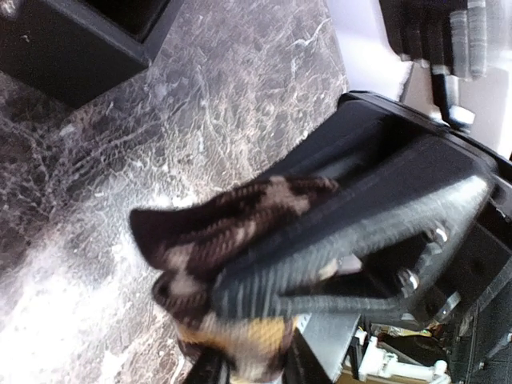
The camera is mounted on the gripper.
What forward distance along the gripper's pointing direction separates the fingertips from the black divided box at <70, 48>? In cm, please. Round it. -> ~2 cm.
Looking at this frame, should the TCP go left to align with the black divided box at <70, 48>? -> Yes.
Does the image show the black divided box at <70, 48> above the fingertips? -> Yes.
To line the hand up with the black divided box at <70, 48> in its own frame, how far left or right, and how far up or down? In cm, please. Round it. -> Left by 6 cm, up by 10 cm.
